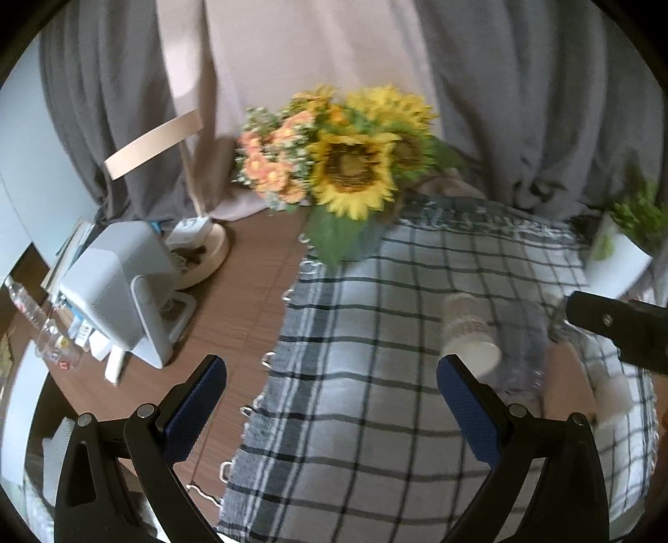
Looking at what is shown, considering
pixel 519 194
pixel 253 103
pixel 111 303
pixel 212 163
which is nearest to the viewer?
pixel 111 303

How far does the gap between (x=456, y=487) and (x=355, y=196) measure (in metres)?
0.339

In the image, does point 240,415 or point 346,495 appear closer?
point 346,495

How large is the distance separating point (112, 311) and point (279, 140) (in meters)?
0.280

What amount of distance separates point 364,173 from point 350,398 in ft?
0.816

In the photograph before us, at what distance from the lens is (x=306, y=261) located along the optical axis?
0.440m

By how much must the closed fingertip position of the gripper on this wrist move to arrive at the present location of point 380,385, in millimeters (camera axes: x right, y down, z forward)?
(59, 86, 155)

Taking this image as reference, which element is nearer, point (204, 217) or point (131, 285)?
point (131, 285)

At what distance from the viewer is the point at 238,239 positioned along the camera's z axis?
52.5 cm

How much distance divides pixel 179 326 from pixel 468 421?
0.419 m

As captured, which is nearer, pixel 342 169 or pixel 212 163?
pixel 342 169

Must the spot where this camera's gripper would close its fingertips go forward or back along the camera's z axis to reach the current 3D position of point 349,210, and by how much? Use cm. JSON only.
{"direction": "forward", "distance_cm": 13.4}

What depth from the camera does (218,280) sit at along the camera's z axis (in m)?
0.443

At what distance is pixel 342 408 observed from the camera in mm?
272

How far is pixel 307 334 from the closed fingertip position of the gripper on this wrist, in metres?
0.219

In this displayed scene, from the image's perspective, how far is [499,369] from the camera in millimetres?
271

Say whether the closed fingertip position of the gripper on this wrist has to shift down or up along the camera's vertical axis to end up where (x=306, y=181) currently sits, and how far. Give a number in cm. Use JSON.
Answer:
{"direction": "up", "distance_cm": 13.7}

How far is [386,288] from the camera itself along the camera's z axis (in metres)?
0.385

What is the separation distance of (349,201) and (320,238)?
0.069 metres

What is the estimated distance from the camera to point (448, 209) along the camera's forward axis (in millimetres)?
462

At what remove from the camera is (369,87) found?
0.341 m

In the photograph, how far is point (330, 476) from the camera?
218mm

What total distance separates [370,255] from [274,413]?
0.292m

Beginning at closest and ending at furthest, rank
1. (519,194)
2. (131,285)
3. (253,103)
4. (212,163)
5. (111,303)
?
(111,303) → (131,285) → (253,103) → (519,194) → (212,163)

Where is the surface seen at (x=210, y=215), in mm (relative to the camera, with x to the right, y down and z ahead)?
(-300, -170, 572)

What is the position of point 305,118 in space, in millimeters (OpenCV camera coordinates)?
(-27, -174, 230)

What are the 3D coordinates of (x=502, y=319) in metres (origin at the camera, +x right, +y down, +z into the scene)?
(0.259, 0.053, 0.322)
